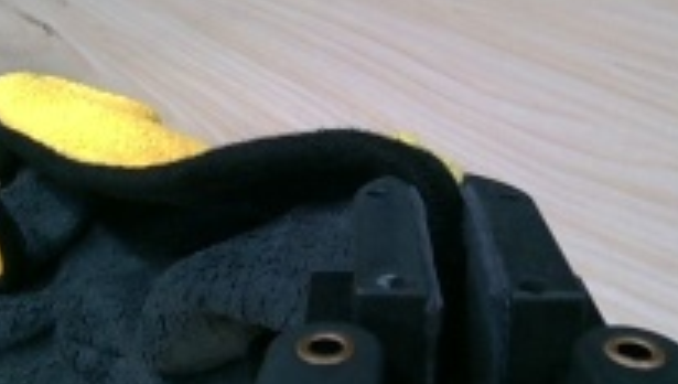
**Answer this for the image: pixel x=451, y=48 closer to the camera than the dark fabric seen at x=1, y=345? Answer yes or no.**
No

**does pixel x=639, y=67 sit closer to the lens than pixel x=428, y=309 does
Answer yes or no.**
No

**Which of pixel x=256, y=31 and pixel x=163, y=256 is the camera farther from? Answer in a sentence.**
Pixel x=256, y=31 is more distant.

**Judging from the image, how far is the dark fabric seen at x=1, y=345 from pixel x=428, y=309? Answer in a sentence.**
That's roughly 9.4 in.

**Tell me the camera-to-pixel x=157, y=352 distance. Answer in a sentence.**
Pixel x=157, y=352 sits about 9.4 in away.

